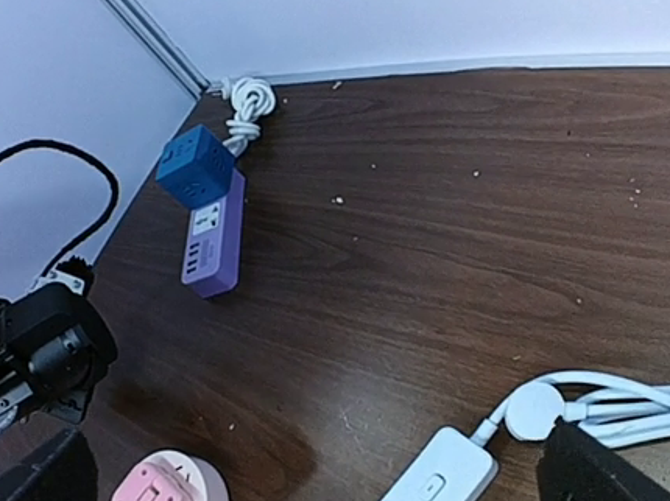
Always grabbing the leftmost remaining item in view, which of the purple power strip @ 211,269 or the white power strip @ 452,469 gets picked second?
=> the white power strip
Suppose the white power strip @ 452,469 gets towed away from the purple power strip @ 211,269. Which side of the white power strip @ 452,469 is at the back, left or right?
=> left
